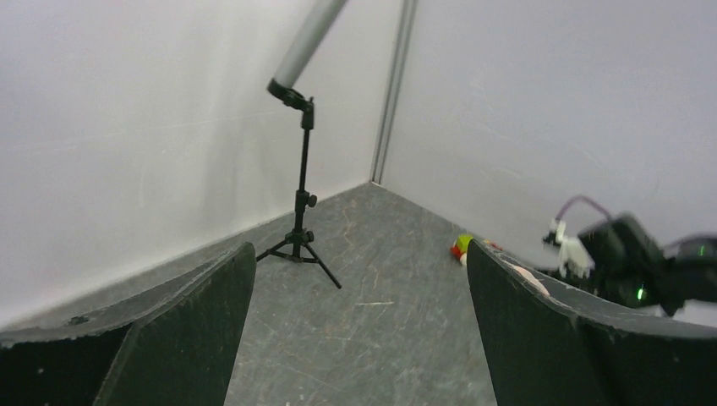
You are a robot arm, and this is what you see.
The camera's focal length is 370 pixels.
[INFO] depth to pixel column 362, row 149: 994 mm
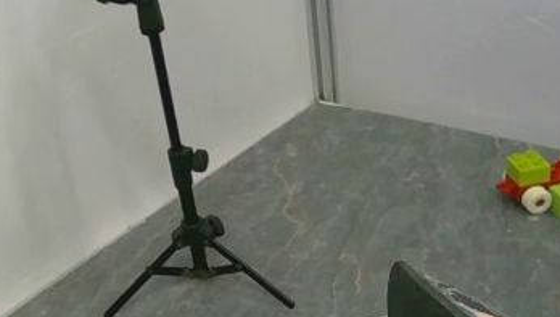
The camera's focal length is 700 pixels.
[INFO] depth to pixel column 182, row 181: 652 mm
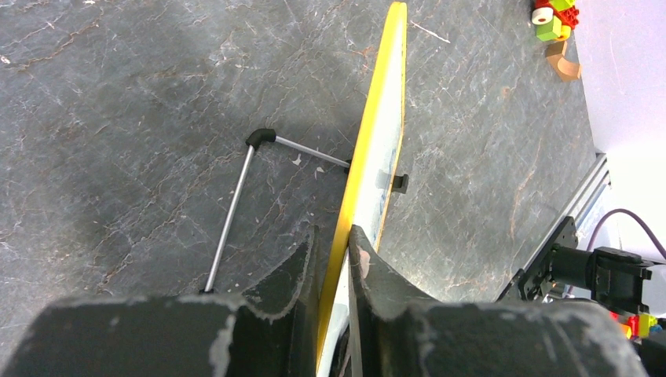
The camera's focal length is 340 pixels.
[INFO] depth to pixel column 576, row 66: 586 mm
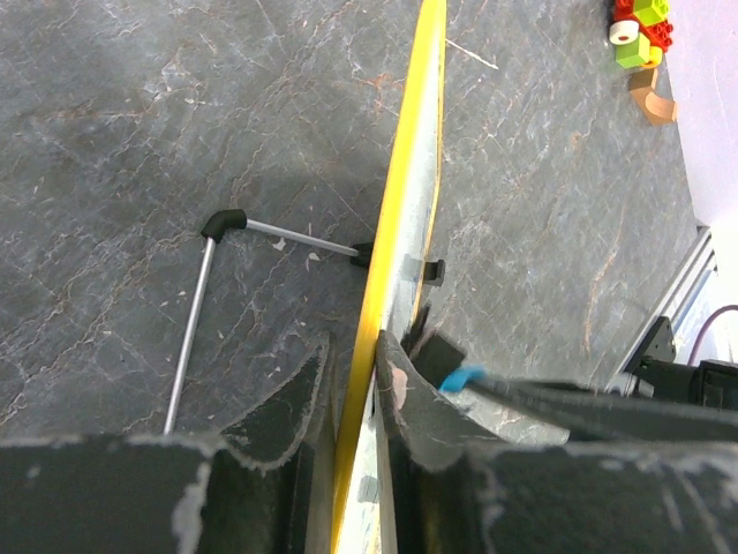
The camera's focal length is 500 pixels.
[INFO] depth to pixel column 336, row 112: 318 mm
